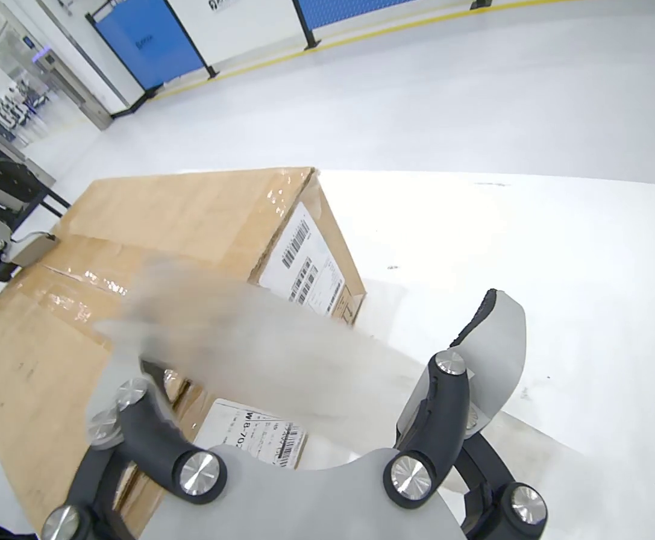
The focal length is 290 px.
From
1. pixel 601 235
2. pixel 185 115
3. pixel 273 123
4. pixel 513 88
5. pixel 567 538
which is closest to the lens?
pixel 567 538

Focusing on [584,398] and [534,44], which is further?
[534,44]

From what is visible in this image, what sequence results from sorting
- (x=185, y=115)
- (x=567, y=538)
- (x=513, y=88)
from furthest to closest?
(x=185, y=115)
(x=513, y=88)
(x=567, y=538)

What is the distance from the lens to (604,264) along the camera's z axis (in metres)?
0.251

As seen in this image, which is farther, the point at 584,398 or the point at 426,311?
the point at 426,311

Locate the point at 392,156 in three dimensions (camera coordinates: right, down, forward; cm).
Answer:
(29.2, -54.9, 143.7)

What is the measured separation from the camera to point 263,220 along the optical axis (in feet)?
0.590

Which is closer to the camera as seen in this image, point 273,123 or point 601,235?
point 601,235

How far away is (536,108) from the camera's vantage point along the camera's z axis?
126.5 cm

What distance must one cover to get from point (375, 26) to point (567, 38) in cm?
146.0

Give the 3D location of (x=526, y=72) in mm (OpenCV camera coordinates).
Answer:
(966, -965, 1404)

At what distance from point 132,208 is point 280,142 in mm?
1850

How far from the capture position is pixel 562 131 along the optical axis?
115.1 centimetres

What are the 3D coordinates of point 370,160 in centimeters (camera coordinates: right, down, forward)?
(19.1, -54.7, 148.8)

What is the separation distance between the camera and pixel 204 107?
2812 mm

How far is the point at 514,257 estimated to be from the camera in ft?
0.928

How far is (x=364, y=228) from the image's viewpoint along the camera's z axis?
1.213ft

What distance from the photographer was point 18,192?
31.6 centimetres

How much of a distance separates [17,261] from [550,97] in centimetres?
180.1

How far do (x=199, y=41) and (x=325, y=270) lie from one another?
3.967m

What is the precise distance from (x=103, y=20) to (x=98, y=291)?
4.688 meters

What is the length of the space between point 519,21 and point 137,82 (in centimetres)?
425.2

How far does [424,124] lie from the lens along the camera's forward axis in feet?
4.853
